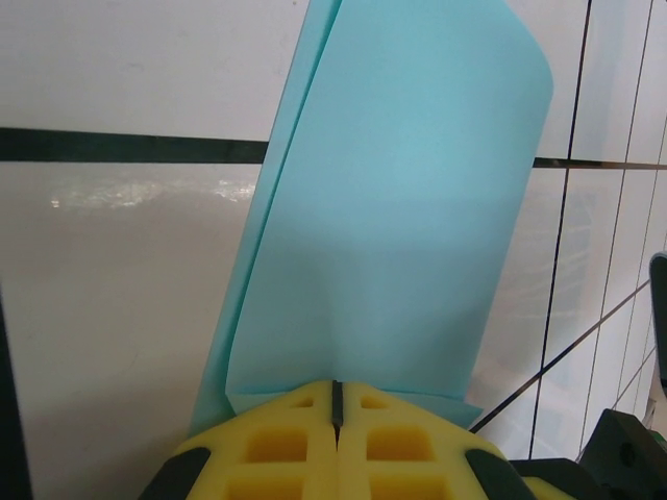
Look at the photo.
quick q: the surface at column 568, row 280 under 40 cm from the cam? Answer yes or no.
Yes.
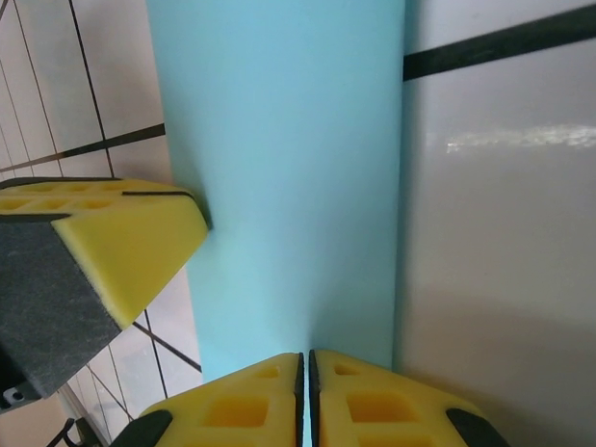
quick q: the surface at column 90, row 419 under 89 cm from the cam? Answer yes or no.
Yes.
